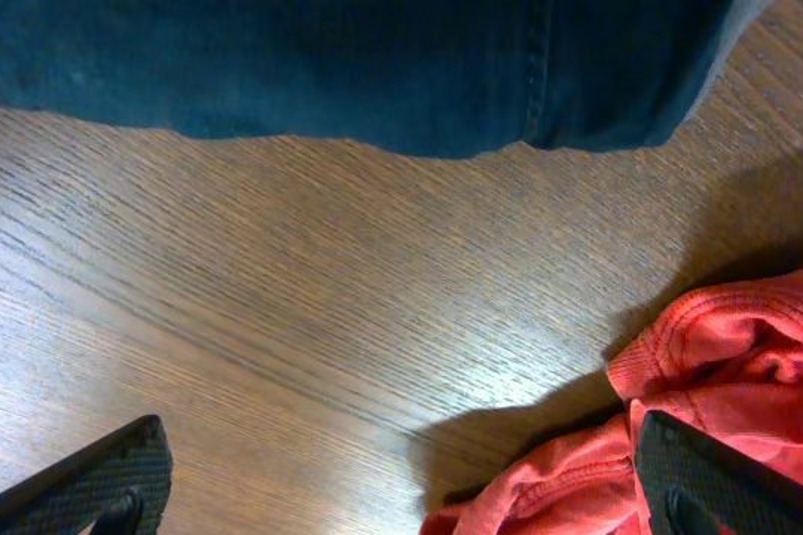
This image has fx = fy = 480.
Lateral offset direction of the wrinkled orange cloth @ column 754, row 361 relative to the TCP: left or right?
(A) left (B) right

(B)

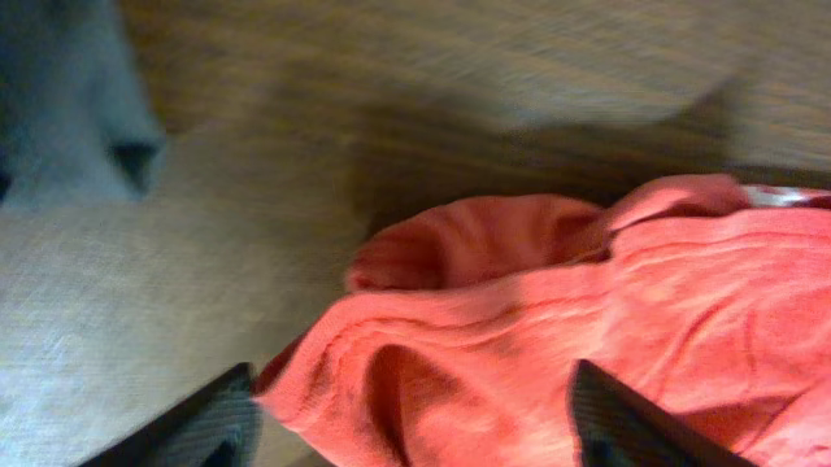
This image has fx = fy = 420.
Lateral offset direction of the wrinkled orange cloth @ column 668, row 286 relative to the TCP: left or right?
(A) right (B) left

(A)

